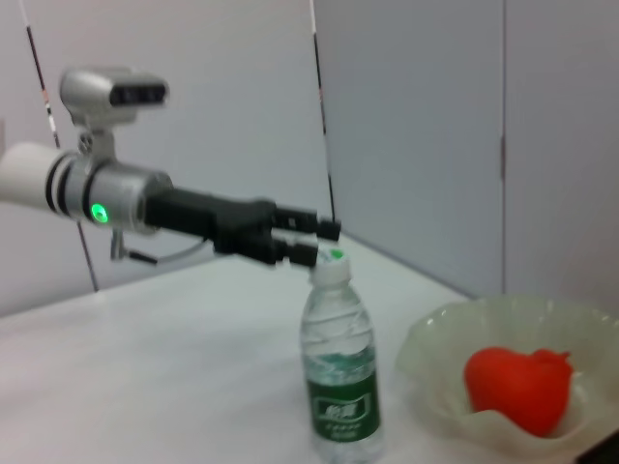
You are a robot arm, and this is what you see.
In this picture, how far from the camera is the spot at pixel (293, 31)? From the look of it, the spot at pixel (293, 31) is 35.8 inches from the camera.
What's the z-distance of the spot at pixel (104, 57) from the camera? Relative to the camera, the spot at pixel (104, 57) sits at a depth of 31.6 inches.
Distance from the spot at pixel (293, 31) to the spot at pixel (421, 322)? A straight line from the spot at pixel (421, 322) to the spot at pixel (293, 31) would be 21.1 inches long.
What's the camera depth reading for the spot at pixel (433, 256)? Along the camera's viewing axis, the spot at pixel (433, 256) is 31.1 inches out.
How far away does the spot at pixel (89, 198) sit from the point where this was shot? The distance between the lens and the spot at pixel (89, 198) is 18.0 inches.
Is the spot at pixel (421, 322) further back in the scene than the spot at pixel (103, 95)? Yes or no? Yes
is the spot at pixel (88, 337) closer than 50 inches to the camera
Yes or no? Yes
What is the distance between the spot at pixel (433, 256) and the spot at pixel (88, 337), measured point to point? The distance of the spot at pixel (433, 256) from the spot at pixel (88, 337) is about 17.9 inches.
